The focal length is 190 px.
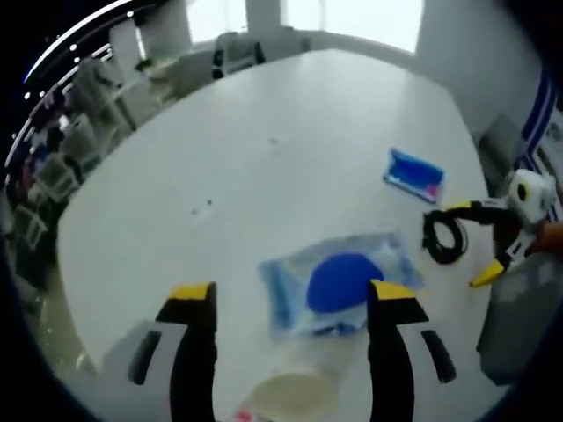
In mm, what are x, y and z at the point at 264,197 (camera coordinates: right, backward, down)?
(-40, -316, -16)

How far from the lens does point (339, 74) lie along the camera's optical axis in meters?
0.73

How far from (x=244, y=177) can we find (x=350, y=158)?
21.7 cm

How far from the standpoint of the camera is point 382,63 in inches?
42.67

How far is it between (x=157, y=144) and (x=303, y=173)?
0.45 meters

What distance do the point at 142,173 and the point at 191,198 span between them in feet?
0.70

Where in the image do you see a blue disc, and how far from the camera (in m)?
[338, 281], 0.221 m

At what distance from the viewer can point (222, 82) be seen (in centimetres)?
69.7

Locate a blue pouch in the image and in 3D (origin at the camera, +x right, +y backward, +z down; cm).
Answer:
[413,175], at (26.0, -32.0, -6.5)

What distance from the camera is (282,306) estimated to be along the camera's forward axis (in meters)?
0.20

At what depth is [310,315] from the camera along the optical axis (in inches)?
7.88

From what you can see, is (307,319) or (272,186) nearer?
(307,319)

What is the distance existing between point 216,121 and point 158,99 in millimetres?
2706

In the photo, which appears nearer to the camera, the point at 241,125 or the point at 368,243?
the point at 368,243

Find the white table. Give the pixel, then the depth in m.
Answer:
(265, 159), 0.369 m

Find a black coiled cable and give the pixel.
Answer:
(445,238)

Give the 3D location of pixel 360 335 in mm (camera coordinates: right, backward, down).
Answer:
(95, -190, 169)

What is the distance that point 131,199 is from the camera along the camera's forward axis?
32.4 centimetres

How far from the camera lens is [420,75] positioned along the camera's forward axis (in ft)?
4.27

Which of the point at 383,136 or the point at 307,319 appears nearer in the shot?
the point at 307,319

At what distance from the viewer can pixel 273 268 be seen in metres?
0.23
